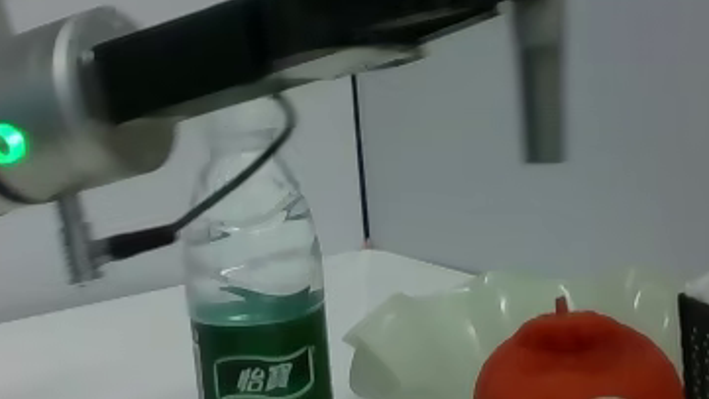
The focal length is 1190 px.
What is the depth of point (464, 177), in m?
0.895
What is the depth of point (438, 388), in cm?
58.1
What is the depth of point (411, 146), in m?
0.951
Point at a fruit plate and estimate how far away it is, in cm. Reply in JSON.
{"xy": [421, 350], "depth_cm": 58.9}
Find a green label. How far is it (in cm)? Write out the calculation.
Location: (264, 374)
Endpoints: (198, 386), (329, 372)
Size in pixels = √((329 − 198)² + (386 − 372)²) = 132 px
Actual size ≈ 5.6 cm
Distance = focal length × actual size / size in pixels = 1190 × 5.6 / 132 = 50.5 cm
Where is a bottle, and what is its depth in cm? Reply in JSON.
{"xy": [250, 252], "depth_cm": 49.9}
